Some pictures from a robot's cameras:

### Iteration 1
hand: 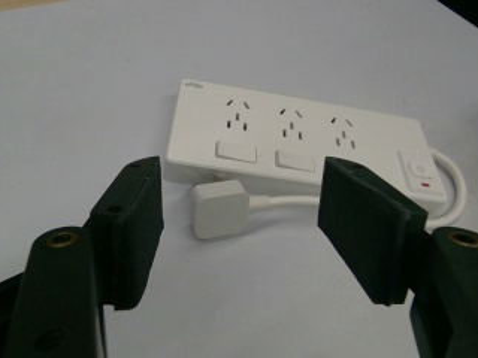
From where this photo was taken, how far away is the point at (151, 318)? 18.6 cm
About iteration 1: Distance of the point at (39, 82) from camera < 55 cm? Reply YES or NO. YES

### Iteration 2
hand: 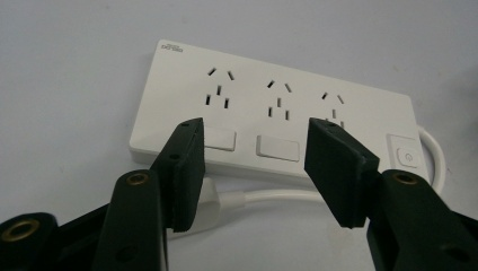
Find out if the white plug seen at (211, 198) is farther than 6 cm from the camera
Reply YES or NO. YES
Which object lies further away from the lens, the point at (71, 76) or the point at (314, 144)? The point at (71, 76)
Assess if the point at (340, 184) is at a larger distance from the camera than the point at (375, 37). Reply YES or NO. NO
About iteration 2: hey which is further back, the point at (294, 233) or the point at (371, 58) The point at (371, 58)
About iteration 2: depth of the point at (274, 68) 18.7 cm
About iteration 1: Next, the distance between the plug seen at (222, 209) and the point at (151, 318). 7.6 cm
